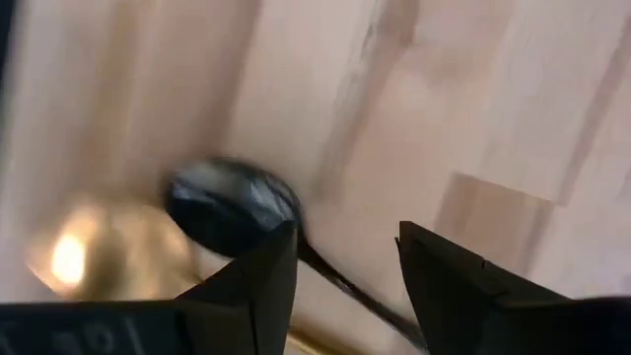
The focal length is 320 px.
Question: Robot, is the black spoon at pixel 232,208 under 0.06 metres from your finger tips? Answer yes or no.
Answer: yes

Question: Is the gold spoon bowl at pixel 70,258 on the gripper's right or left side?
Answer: left

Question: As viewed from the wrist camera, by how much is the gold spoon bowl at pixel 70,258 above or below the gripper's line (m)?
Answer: down: 0.007 metres

